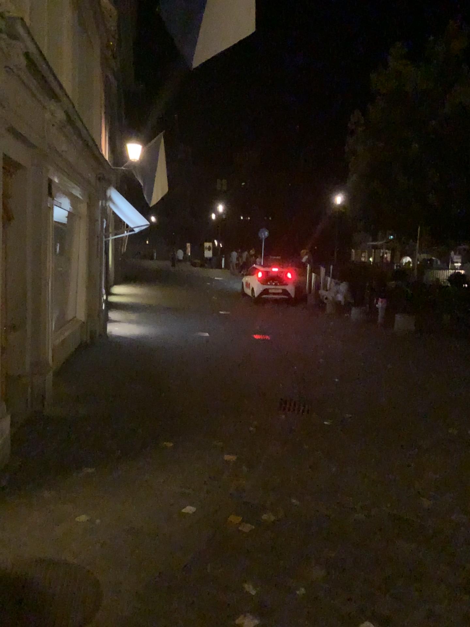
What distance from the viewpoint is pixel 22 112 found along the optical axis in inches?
165

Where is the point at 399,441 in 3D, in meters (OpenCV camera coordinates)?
(1.55, 1.26, 4.89)

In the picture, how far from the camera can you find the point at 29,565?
104 inches

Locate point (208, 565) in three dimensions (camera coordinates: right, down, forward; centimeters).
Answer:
(-14, 136, 273)

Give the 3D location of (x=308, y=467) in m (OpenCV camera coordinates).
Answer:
(0.59, 1.29, 4.17)

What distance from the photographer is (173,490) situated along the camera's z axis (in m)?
3.63

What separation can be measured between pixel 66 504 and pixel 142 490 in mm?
516

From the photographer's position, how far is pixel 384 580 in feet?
8.77

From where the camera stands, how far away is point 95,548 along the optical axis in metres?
2.82

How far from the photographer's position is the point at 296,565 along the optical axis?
277 cm

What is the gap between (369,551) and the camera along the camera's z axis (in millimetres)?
2936

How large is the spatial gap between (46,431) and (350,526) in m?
2.83

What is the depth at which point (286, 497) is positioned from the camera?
3605 millimetres

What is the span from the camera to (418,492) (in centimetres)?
376
